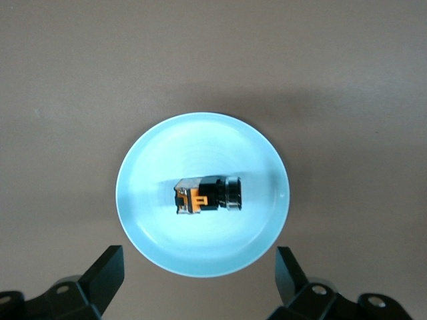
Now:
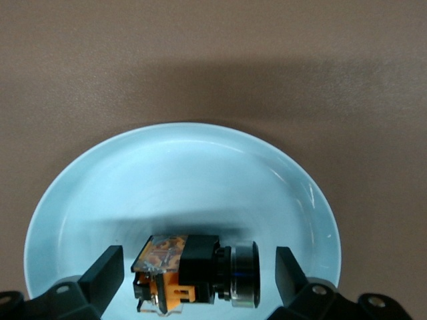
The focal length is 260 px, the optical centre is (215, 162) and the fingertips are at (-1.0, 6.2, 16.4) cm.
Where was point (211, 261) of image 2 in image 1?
[216, 185]
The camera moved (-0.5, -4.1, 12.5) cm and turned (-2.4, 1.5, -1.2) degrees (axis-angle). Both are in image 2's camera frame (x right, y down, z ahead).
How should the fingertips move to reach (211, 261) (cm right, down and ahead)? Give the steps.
Same point in image 1: (216, 185)
Lens distortion: small
Corrected for the turn = (216, 185) rotated by (2.4, -1.5, 1.2) degrees = (209, 174)
Parallax in y = 174 - 261 = -87 px
Pixels from centre = 174 - 162 = 12 px
Depth = (focal length * move down - pixels from centre * move ahead) / parallax = (260 * (-4.1) - 12 * 12.5) / (-87) = (-1066 - 150) / (-87) = -1216 / (-87) = 14.0 cm
Right of the camera = (x - centre x) * depth / focal length = (211 - 215) * 14.0 / 260 = -0.2 cm
Down from the camera = (y - centre y) * depth / focal length = (261 - 162) * 14.0 / 260 = 5.3 cm
Offset = (right, down, depth) - fingertips = (-0.2, 5.3, 14.0) - (-1.0, 6.2, 16.4) = (0.8, -0.9, -2.4) cm
Between the fingers? maybe
